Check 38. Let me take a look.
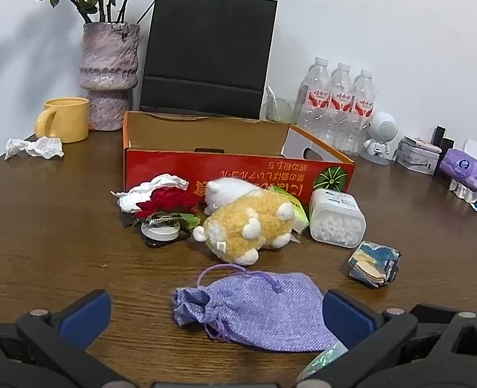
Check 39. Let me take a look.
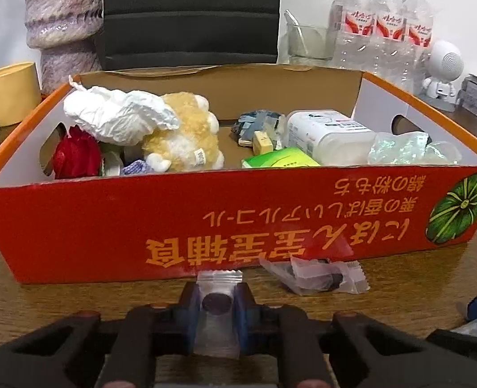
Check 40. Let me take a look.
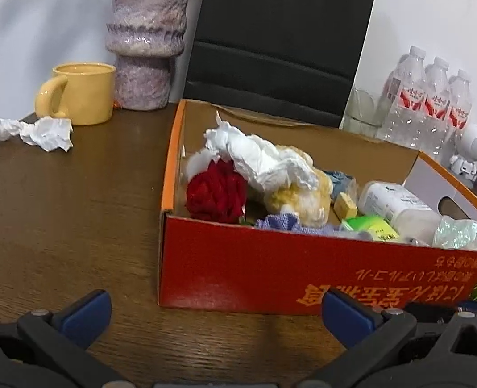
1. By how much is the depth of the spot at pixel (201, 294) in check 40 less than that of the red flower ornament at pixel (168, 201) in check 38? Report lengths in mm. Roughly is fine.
132 mm
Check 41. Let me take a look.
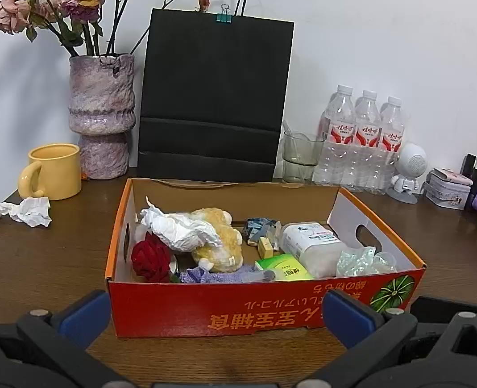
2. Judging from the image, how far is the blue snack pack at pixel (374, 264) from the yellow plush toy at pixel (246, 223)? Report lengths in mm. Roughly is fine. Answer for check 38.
154 mm
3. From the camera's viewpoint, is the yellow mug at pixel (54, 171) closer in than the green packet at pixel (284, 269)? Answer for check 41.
nope
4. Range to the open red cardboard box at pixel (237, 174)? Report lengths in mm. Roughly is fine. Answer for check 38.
434 mm
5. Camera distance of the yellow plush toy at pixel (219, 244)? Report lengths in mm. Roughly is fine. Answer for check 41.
345 mm
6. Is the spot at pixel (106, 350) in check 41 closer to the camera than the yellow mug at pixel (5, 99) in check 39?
yep
